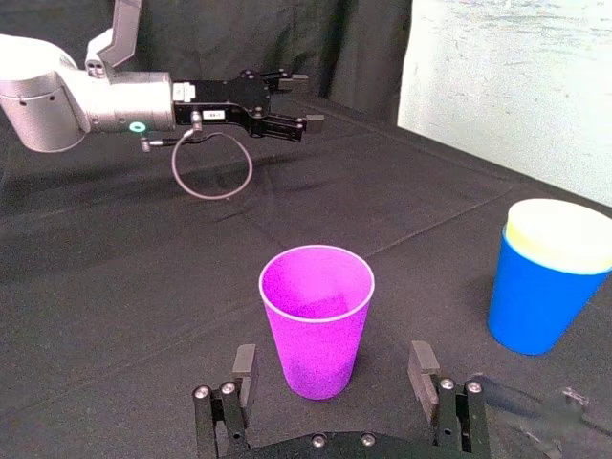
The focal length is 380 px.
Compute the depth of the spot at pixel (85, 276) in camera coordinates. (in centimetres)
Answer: 33.9 cm.
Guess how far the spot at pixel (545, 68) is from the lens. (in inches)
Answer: 26.5 in.
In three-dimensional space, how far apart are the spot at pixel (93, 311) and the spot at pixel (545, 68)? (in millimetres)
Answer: 795 mm.
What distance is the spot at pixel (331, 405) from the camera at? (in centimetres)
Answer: 23.2 cm.
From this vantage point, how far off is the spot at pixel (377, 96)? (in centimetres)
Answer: 87.3 cm.
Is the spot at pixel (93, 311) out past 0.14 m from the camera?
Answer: Yes.
